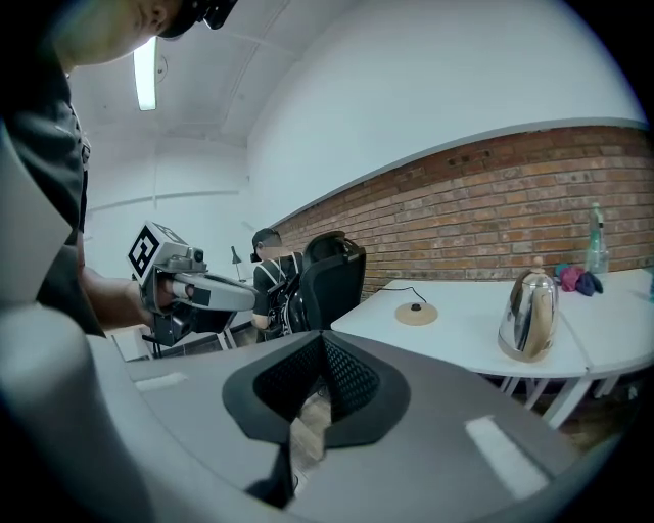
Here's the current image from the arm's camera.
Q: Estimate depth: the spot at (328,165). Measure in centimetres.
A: Looks like 106.1 cm.
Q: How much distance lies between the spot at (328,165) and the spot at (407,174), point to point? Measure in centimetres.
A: Estimated: 56.3 cm.
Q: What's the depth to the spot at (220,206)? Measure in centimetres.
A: It's roughly 203.6 cm from the lens.
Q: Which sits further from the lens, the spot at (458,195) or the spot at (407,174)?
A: The spot at (407,174) is more distant.
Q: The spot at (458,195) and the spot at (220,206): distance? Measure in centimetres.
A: About 270.7 cm, straight-line.
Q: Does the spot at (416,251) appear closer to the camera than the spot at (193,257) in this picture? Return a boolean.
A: False
